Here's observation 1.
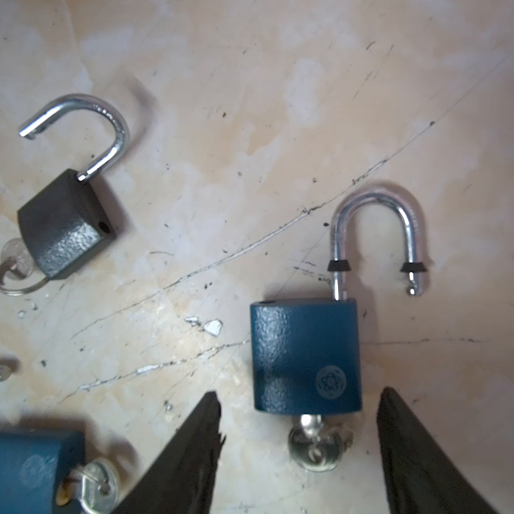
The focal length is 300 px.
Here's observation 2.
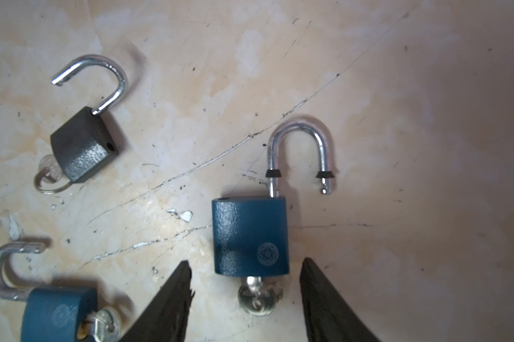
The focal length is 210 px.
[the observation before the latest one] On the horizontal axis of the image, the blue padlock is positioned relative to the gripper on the left.
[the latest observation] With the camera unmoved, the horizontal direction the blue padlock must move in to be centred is right.
